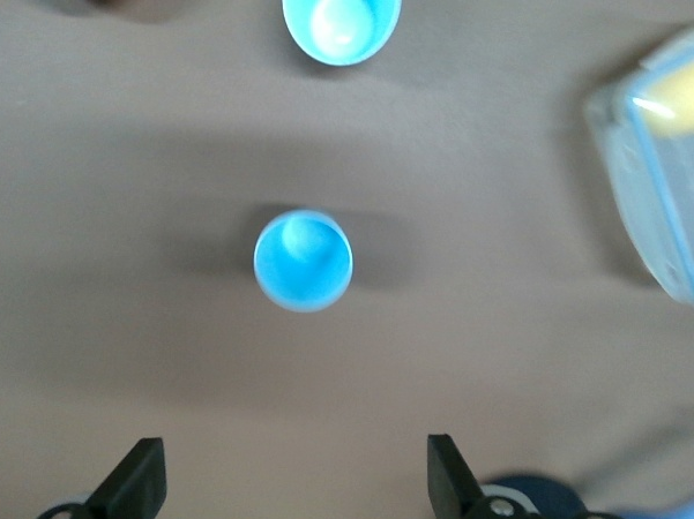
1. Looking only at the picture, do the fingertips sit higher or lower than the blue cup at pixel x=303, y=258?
lower
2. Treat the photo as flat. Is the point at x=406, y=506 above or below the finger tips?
below
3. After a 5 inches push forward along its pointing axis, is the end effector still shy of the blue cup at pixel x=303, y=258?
yes
